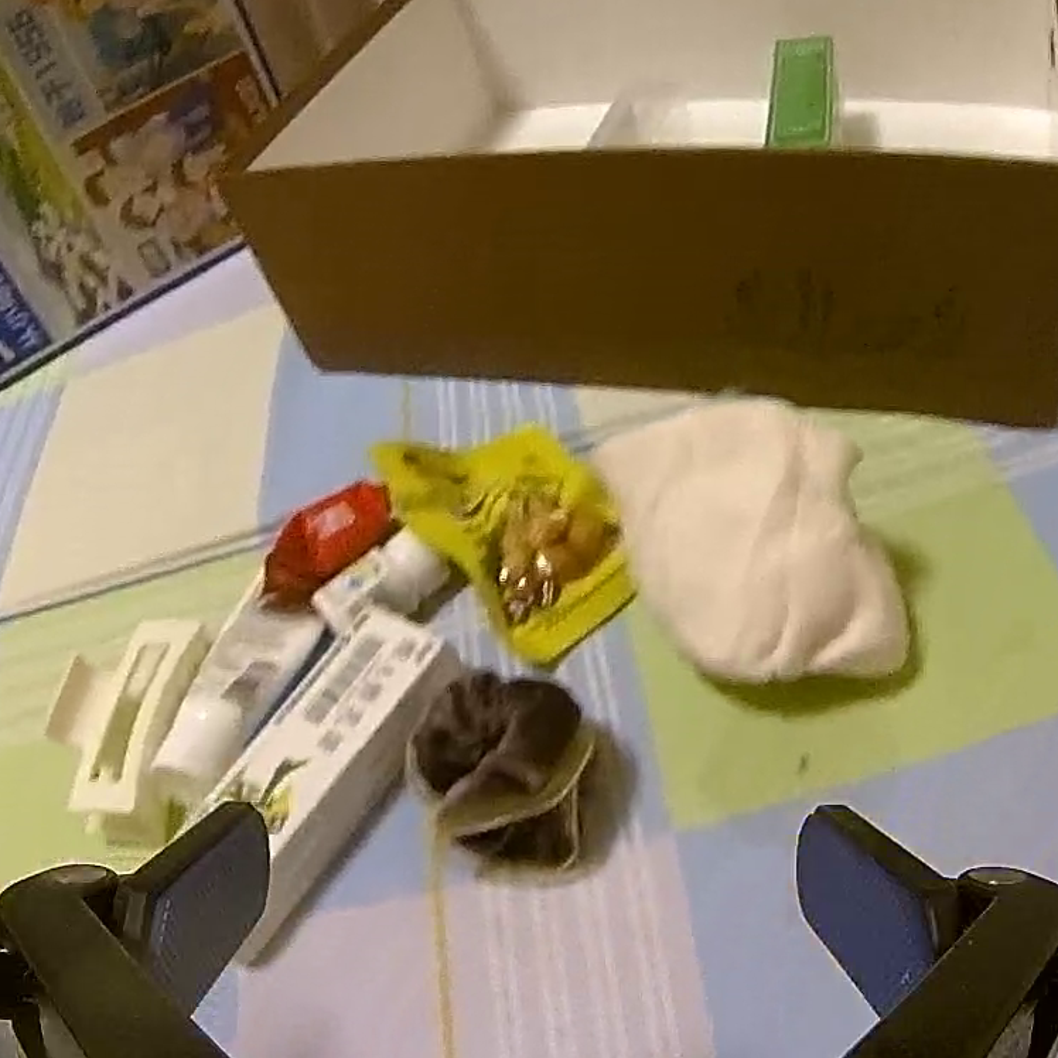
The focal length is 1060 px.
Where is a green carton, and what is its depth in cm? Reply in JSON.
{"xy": [799, 89], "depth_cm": 45.2}
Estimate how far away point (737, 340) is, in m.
0.393
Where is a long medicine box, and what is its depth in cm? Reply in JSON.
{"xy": [326, 751], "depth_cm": 33.5}
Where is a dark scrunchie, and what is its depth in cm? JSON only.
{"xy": [502, 744], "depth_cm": 30.7}
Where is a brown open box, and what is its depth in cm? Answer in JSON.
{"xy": [679, 285], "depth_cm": 38.1}
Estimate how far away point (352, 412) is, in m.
0.481
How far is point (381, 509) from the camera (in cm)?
39.5
